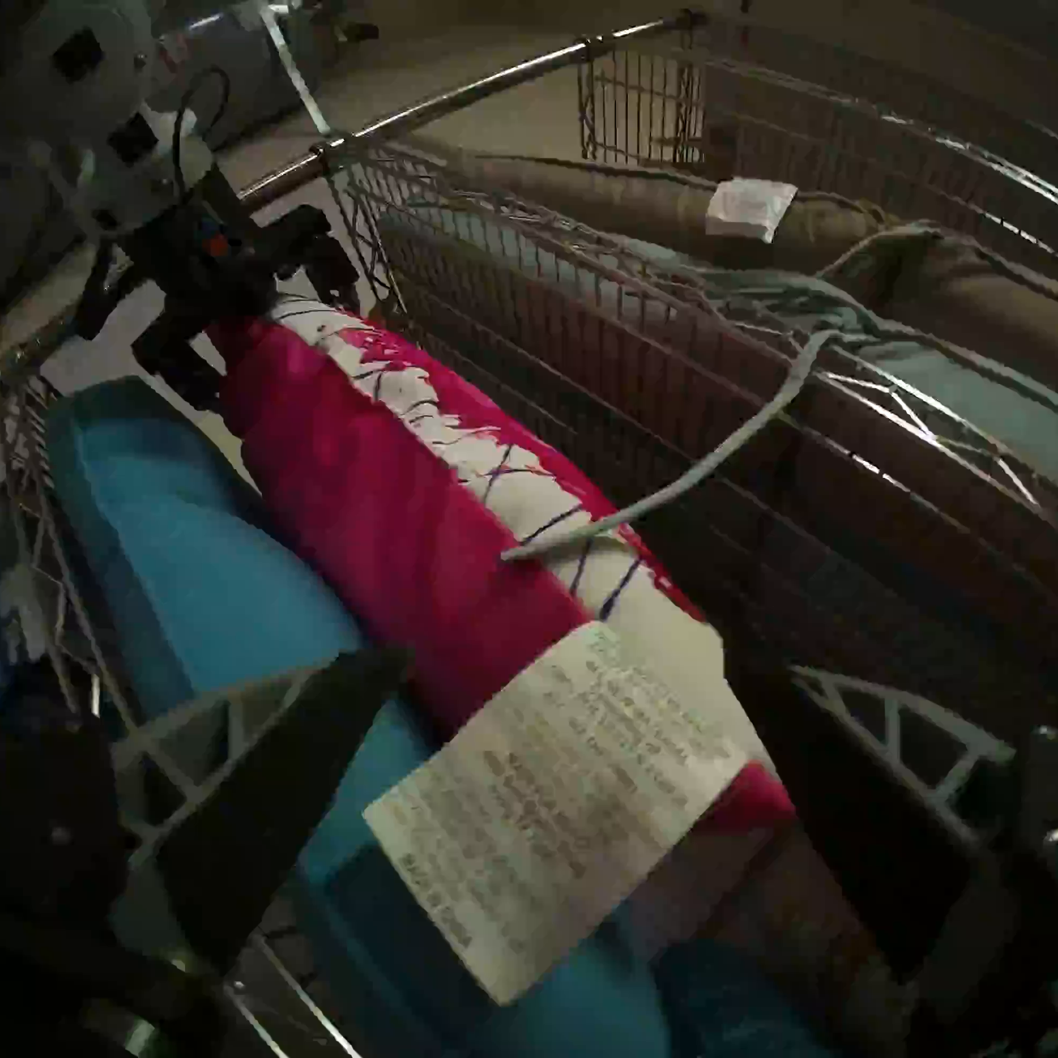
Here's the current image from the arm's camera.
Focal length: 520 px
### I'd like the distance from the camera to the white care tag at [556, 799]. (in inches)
5 in

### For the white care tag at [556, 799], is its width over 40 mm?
Yes

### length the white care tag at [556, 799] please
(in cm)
9 cm

